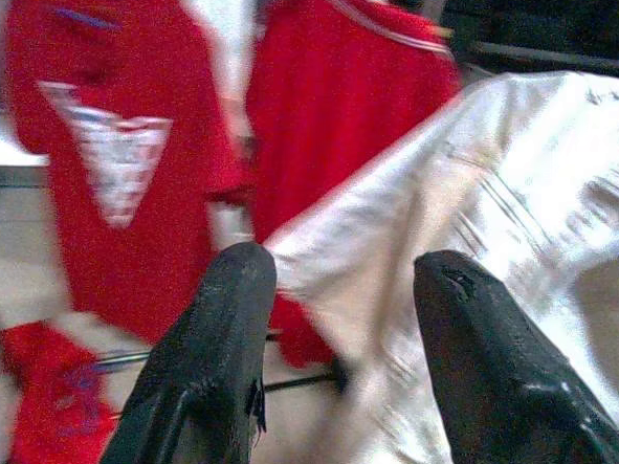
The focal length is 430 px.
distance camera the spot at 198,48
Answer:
465 mm
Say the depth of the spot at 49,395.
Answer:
799 mm
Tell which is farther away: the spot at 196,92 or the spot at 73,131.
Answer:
the spot at 73,131
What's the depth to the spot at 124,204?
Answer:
629 mm
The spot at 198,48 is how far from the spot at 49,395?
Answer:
710 mm
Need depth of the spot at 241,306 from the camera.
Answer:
71 mm
